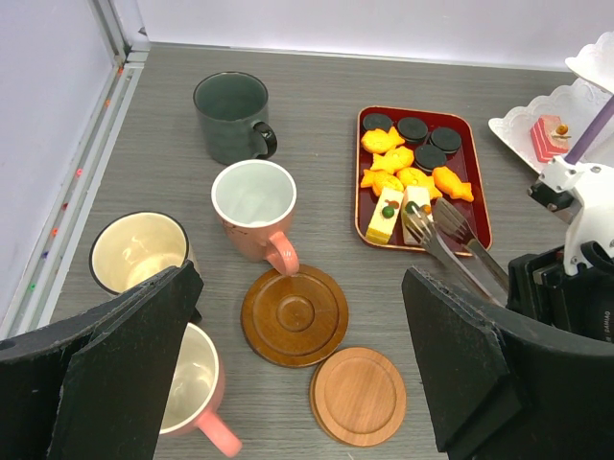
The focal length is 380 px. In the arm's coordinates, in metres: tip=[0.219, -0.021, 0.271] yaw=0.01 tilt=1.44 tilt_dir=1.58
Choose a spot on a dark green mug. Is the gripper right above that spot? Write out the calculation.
Dark green mug: pixel (231, 100)
Where the gripper would land: (288, 391)
Gap right in the image ≈ -0.083 m
Gap up in the image ≈ 0.349 m
Image right, in the arm's axes = (cos(yaw), sin(yaw)) = (cos(0.01), sin(0.01)) = (1.000, 0.010)
Image up, in the arm's axes = (-sin(yaw), cos(yaw)) = (-0.010, 1.000)
Move = gap right * image right + gap up * image up = -0.083 * (1.000, 0.010) + 0.349 * (-0.010, 1.000) = (-0.086, 0.348) m
Goal = tip + move = (0.219, -0.021) + (-0.086, 0.348) = (0.133, 0.327) m
Length of the move = sqrt((-0.086)^2 + 0.348^2) = 0.358 m
Lined up (within 0.02 m)? 0.358 >= 0.02, so no
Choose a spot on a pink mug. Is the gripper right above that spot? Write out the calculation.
Pink mug: pixel (254, 191)
Where the gripper would land: (288, 391)
Gap right in the image ≈ -0.042 m
Gap up in the image ≈ 0.193 m
Image right, in the arm's axes = (cos(yaw), sin(yaw)) = (cos(0.01), sin(0.01)) = (1.000, 0.010)
Image up, in the arm's axes = (-sin(yaw), cos(yaw)) = (-0.010, 1.000)
Move = gap right * image right + gap up * image up = -0.042 * (1.000, 0.010) + 0.193 * (-0.010, 1.000) = (-0.044, 0.193) m
Goal = tip + move = (0.219, -0.021) + (-0.044, 0.193) = (0.175, 0.172) m
Length of the move = sqrt((-0.044)^2 + 0.193^2) = 0.198 m
Lined up (within 0.02 m)? 0.198 >= 0.02, so no
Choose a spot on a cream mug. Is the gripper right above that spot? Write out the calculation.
Cream mug: pixel (141, 243)
Where the gripper would land: (288, 391)
Gap right in the image ≈ -0.155 m
Gap up in the image ≈ 0.134 m
Image right, in the arm's axes = (cos(yaw), sin(yaw)) = (cos(0.01), sin(0.01)) = (1.000, 0.010)
Image up, in the arm's axes = (-sin(yaw), cos(yaw)) = (-0.010, 1.000)
Move = gap right * image right + gap up * image up = -0.155 * (1.000, 0.010) + 0.134 * (-0.010, 1.000) = (-0.156, 0.132) m
Goal = tip + move = (0.219, -0.021) + (-0.156, 0.132) = (0.063, 0.111) m
Length of the move = sqrt((-0.156)^2 + 0.132^2) = 0.204 m
Lined up (within 0.02 m)? 0.204 >= 0.02, so no
